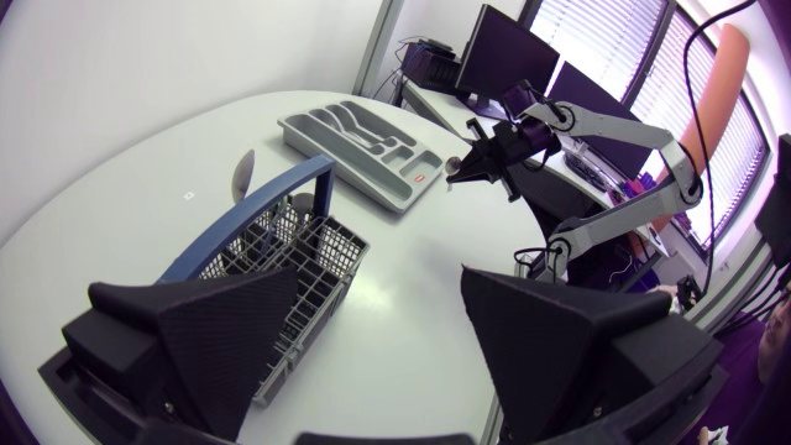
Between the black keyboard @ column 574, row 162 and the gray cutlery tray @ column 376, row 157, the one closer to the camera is the gray cutlery tray.
